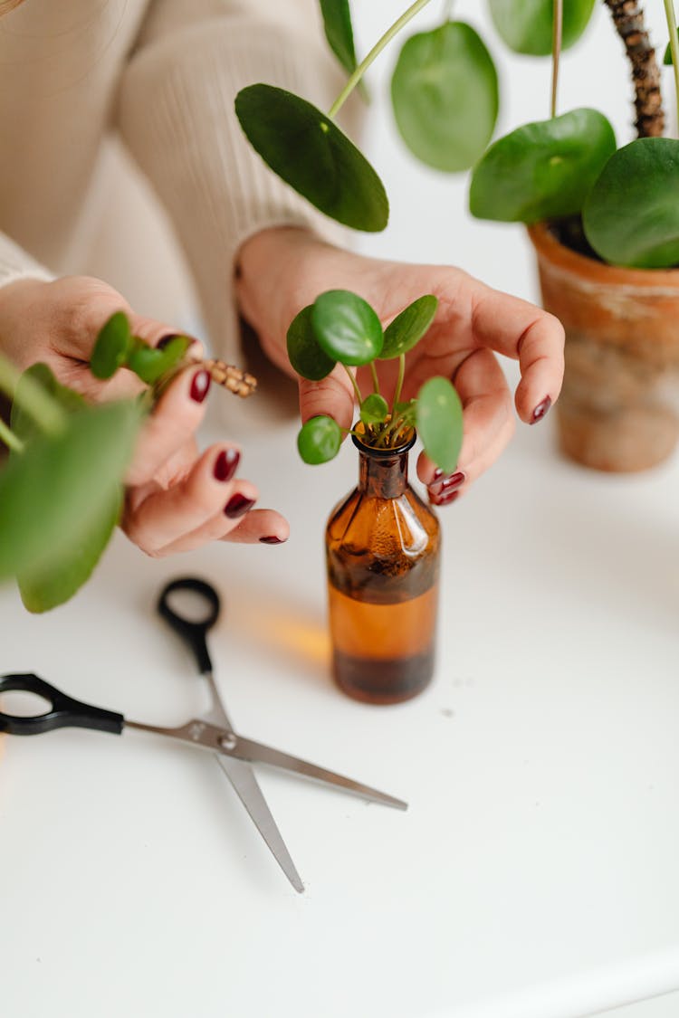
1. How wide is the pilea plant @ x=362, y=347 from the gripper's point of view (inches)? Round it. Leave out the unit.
3
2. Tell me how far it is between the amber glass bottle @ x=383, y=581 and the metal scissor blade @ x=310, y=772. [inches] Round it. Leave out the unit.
3
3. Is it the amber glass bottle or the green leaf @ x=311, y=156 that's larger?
amber glass bottle
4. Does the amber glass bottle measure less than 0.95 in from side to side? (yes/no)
No.
